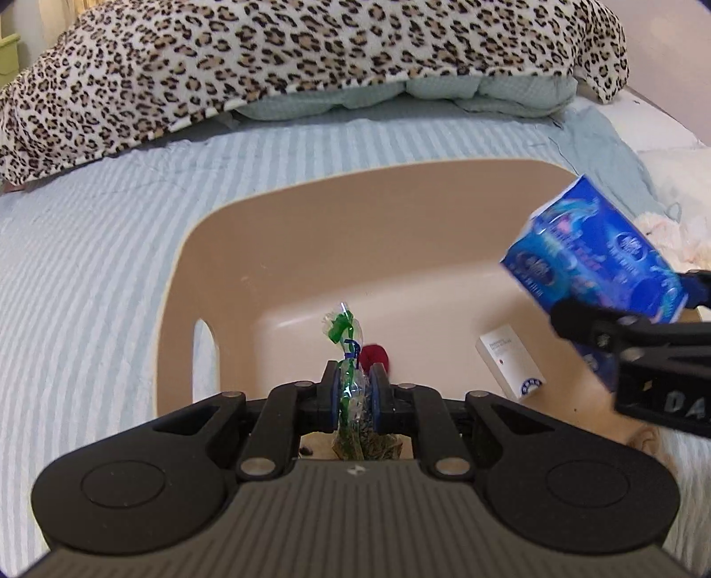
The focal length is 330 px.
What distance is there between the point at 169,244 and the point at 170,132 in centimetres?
31.4

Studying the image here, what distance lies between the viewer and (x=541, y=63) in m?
0.415

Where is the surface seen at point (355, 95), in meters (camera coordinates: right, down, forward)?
(-0.003, -0.342, 0.514)

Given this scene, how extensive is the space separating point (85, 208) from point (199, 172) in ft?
0.683

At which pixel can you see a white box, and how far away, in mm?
[510, 360], 235 mm

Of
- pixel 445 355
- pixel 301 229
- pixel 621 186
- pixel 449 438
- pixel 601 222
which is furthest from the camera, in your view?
pixel 621 186

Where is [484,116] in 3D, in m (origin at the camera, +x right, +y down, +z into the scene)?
(0.245, -0.334, 0.542)

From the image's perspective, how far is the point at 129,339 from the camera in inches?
9.75

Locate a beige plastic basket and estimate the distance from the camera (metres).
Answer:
(213, 248), 0.199 metres

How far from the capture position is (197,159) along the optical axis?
16.75 inches

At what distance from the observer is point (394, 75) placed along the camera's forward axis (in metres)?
0.452

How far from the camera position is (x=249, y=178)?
40.3 centimetres

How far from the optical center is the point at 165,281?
0.290 metres

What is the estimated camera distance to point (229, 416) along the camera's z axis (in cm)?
7.9

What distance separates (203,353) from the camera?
182 millimetres

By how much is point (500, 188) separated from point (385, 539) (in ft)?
0.862

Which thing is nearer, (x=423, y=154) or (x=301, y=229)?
(x=301, y=229)

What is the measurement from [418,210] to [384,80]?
34.9cm

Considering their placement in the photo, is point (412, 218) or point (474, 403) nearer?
point (474, 403)
